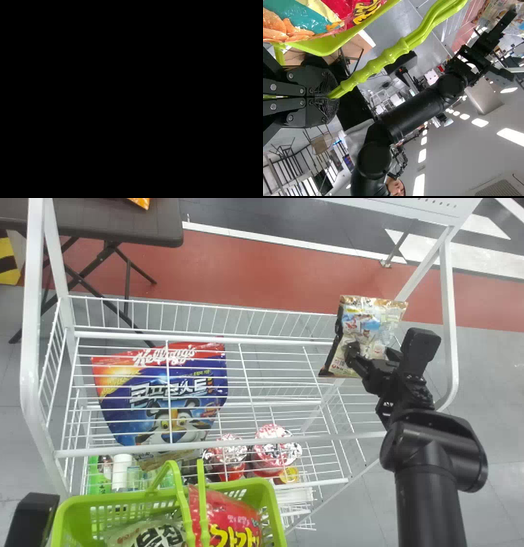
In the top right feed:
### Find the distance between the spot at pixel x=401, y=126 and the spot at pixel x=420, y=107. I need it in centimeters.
About 6.9 centimeters apart.

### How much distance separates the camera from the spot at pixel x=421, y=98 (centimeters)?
Around 41.5 centimeters.

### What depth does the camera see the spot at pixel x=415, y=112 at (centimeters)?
Its depth is about 39.6 centimeters.

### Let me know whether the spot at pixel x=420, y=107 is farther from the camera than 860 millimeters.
nope

